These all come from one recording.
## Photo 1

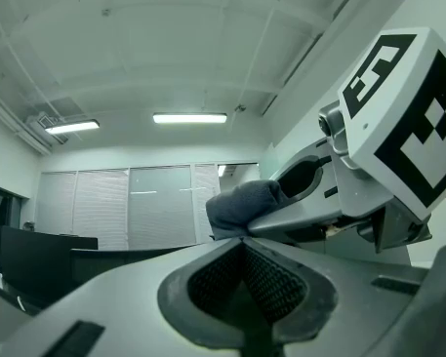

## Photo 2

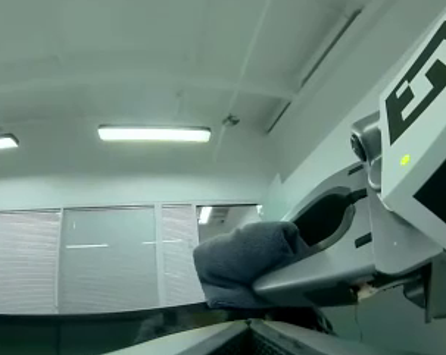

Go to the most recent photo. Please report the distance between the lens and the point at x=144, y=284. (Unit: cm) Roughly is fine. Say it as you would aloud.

two hundred twenty-four centimetres

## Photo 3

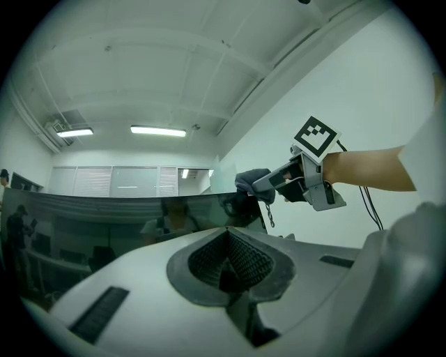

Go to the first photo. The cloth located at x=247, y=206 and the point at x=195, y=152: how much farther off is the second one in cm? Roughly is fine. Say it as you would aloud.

two hundred seventy-five centimetres

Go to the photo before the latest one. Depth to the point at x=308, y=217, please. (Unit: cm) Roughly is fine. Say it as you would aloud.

sixteen centimetres

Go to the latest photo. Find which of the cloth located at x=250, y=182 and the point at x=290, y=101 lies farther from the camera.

the point at x=290, y=101

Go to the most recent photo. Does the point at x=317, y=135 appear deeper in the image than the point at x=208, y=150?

no

